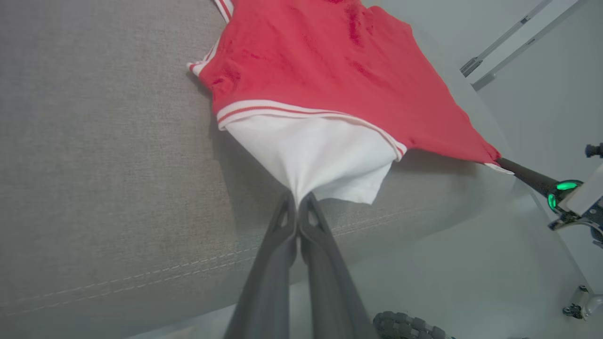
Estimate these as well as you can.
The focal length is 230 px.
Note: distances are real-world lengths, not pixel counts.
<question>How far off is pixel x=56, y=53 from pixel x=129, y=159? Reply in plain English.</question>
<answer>Straight-line distance, pixel x=129, y=159 to pixel x=56, y=53: 9 centimetres.</answer>
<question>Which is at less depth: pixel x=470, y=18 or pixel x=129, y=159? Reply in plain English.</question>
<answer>Of pixel x=470, y=18 and pixel x=129, y=159, the one in front from the camera's view is pixel x=129, y=159.</answer>
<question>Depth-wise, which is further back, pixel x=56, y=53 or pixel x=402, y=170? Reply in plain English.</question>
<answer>Of pixel x=56, y=53 and pixel x=402, y=170, the more remote from the camera is pixel x=402, y=170.</answer>
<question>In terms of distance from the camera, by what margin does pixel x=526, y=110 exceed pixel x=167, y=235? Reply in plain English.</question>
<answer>The difference in camera distance, pixel x=526, y=110 minus pixel x=167, y=235, is 89 centimetres.</answer>
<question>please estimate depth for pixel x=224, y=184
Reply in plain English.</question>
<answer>In this image, the depth of pixel x=224, y=184 is roughly 17 centimetres.</answer>
